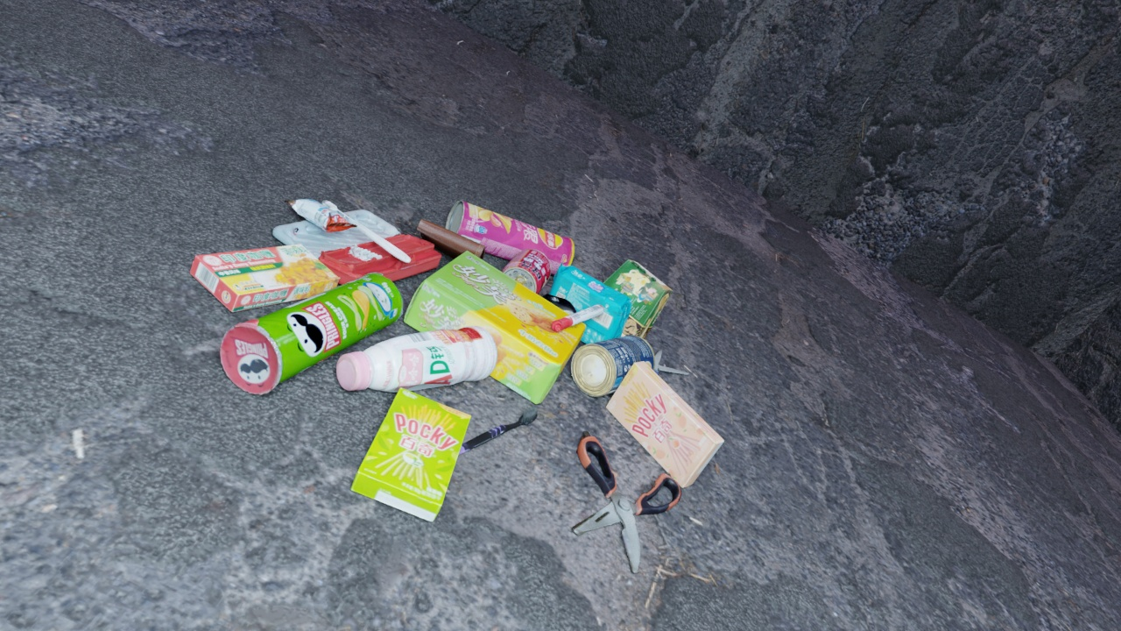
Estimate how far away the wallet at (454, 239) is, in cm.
119.8
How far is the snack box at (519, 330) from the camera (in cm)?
108.0
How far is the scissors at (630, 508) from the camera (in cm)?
94.3
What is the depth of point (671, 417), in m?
1.049
